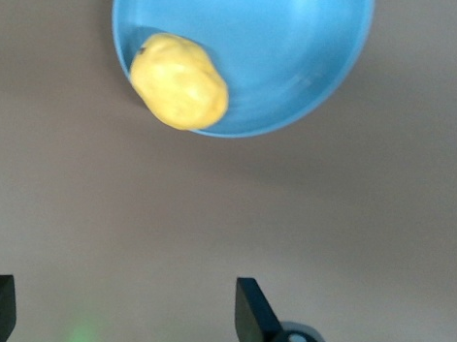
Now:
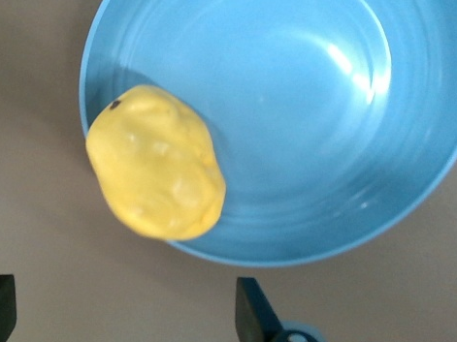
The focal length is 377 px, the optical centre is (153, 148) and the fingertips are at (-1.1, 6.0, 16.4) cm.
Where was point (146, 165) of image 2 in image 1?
[171, 82]
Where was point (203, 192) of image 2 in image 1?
[211, 89]
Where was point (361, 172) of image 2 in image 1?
[317, 50]
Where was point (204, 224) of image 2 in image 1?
[217, 111]
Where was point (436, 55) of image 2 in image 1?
out of view
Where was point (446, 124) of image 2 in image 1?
[357, 5]
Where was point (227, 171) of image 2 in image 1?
[225, 74]
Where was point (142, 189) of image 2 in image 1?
[173, 97]
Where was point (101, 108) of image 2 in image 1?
[132, 54]
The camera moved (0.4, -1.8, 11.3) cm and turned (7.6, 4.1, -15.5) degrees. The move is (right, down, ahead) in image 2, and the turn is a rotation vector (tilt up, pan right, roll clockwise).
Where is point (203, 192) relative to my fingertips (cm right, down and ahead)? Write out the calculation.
Same point in image 1: (211, 89)
Lens distortion: small
With the camera's turn undone = (211, 89) rotated by (-7.6, -4.1, 15.5) degrees = (190, 153)
Disparity in y = 153 - 192 = -39 px
Pixels from centre = 153 - 148 = 5 px
Depth = (focal length * move down - pixels from centre * move ahead) / disparity = (377 * (-1.8) - 5 * 11.3) / (-39) = (-678.6 - 56.5) / (-39) = -735.1 / (-39) = 18.8 cm
Right of the camera = (x - centre x) * depth / focal length = (203 - 153) * 18.8 / 377 = 2.5 cm
Down from the camera = (y - centre y) * depth / focal length = (192 - 148) * 18.8 / 377 = 2.2 cm
Offset = (right, down, depth) - fingertips = (2.5, 2.2, 18.8) - (-1.1, 6.0, 16.4) = (3.6, -3.8, 2.4) cm
Between the fingers? no
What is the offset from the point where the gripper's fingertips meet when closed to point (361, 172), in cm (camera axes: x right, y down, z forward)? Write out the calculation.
Same point in image 1: (317, 50)
Lens distortion: small
With the camera's turn undone = (317, 50) rotated by (-7.6, -4.1, 15.5) degrees = (296, 145)
Disparity in x = 296 - 361 = -65 px
Pixels from centre = 296 - 153 = 143 px
Depth = (focal length * move right - pixels from centre * move ahead) / disparity = (377 * 0.4 - 143 * 11.3) / (-65) = (150.8 - 1615.9) / (-65) = -1465.1 / (-65) = 22.5 cm
Right of the camera = (x - centre x) * depth / focal length = (361 - 153) * 22.5 / 377 = 12.4 cm
Down from the camera = (y - centre y) * depth / focal length = (172 - 148) * 22.5 / 377 = 1.4 cm
Offset = (right, down, depth) - fingertips = (12.4, 1.4, 22.5) - (-1.1, 6.0, 16.4) = (13.5, -4.6, 6.1) cm
Between the fingers? no
